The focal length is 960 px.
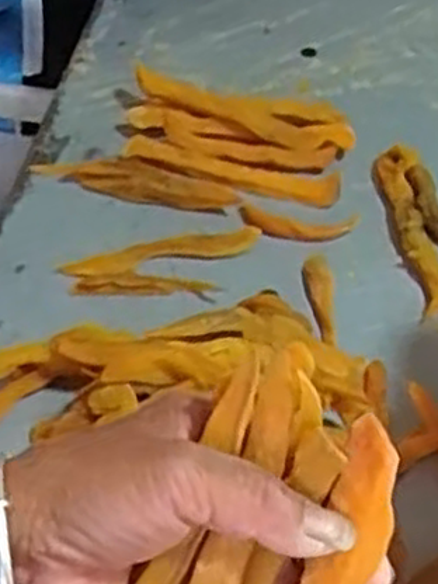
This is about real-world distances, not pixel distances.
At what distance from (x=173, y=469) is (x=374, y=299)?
380mm

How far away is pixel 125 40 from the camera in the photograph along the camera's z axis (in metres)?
0.851

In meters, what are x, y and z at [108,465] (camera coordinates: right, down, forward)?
(-0.036, 0.057, 0.317)

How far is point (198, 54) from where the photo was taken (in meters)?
0.838

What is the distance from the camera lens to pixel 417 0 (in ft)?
2.969

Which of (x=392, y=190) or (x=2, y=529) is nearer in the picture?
(x=2, y=529)

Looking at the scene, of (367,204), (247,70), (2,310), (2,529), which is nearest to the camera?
(2,529)

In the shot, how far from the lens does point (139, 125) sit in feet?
2.493

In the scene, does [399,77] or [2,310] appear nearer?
[2,310]

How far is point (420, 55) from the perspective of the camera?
2.789 ft

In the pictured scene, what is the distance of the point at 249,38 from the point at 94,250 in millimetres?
280

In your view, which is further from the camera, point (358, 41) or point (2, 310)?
point (358, 41)

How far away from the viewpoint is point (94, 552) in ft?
1.026

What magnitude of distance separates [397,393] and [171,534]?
0.329 meters

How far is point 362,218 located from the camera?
0.714 metres

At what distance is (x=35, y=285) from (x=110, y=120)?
0.581 feet

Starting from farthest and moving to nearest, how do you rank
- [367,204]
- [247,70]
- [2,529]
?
1. [247,70]
2. [367,204]
3. [2,529]

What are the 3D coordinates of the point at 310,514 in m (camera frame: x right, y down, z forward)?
(0.031, 0.076, 0.324)

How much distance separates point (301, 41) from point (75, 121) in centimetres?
21.9

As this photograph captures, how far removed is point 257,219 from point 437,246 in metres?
0.132

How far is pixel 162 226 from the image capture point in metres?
0.707

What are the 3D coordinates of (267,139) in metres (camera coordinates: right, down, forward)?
(0.038, -0.118, 0.752)

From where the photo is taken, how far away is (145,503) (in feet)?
1.018
